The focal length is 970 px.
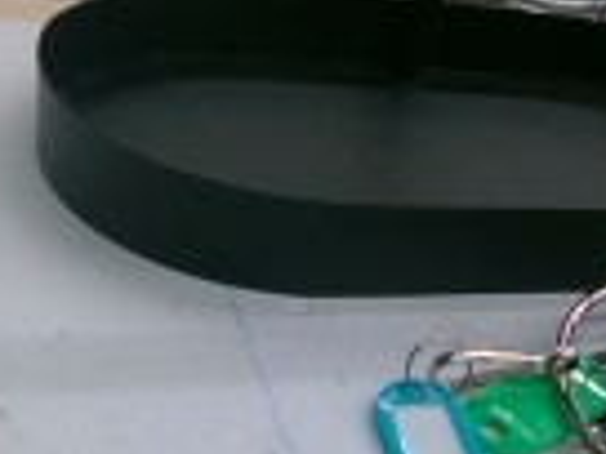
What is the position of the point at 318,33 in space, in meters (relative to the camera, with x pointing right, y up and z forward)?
(0.006, 0.076, 0.393)

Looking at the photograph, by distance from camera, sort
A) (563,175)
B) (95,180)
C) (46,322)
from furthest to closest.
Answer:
(563,175)
(95,180)
(46,322)

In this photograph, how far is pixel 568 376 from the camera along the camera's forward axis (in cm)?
24.2

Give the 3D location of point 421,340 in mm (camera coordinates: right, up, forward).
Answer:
(32, -31, 258)

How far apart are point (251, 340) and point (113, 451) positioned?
0.172 ft

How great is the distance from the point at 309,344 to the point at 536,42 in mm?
226

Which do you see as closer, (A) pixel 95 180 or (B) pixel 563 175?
(A) pixel 95 180

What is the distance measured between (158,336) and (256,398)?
3.2 cm

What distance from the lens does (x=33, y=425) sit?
208 millimetres

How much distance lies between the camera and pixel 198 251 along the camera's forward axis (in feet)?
0.85

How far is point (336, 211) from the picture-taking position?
0.25m

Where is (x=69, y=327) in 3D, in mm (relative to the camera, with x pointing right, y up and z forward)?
(-57, -25, 238)

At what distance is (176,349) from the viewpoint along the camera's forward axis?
0.24 m

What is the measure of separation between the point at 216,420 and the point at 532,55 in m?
0.26

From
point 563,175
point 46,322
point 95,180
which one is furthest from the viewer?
point 563,175

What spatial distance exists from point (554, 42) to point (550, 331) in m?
0.19

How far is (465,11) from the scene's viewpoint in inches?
16.08

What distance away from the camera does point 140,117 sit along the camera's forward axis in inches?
13.16

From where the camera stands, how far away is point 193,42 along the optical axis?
37.8cm

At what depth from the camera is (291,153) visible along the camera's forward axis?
33.4cm

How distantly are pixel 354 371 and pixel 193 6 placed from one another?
0.18 meters
